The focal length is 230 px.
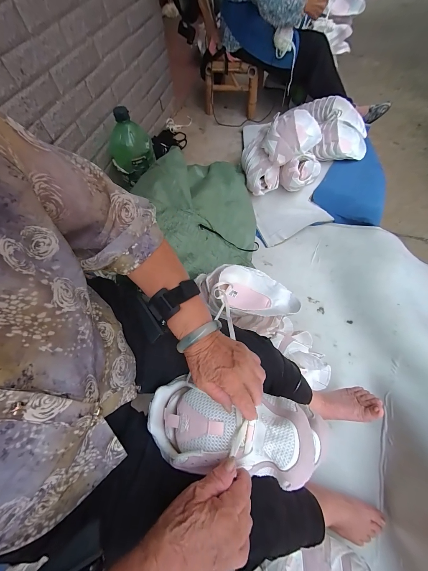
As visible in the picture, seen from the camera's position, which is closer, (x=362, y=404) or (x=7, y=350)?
(x=7, y=350)

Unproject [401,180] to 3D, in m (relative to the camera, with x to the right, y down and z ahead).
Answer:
(0.956, -0.536, 1.194)

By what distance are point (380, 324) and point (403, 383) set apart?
0.174 meters

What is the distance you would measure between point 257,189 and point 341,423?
2.896ft

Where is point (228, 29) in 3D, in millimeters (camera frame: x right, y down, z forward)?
(70, -1241, 1135)

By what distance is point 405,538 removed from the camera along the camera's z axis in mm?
517

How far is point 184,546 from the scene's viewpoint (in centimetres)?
21.4

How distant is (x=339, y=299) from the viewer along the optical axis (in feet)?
2.706

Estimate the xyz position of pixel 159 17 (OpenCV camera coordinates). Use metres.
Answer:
(-0.247, -1.206, 1.053)

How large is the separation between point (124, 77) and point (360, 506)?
1.544 metres

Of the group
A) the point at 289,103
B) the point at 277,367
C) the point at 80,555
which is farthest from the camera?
the point at 289,103

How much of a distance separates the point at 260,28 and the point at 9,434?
161.5 cm

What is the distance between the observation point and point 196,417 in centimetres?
31.7

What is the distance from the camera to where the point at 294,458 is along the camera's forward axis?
0.937 feet

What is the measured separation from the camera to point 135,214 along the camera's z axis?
0.936 ft

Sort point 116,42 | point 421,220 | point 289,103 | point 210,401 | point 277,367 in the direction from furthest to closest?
point 289,103
point 421,220
point 116,42
point 277,367
point 210,401

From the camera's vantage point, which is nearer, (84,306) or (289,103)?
(84,306)

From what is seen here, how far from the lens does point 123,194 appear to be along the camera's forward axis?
0.886ft

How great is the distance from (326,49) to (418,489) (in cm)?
179.6

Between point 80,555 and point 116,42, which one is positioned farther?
point 116,42

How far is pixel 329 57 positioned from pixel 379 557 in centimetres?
195.1

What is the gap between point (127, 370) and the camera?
331 millimetres

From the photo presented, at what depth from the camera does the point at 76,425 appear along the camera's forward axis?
210mm
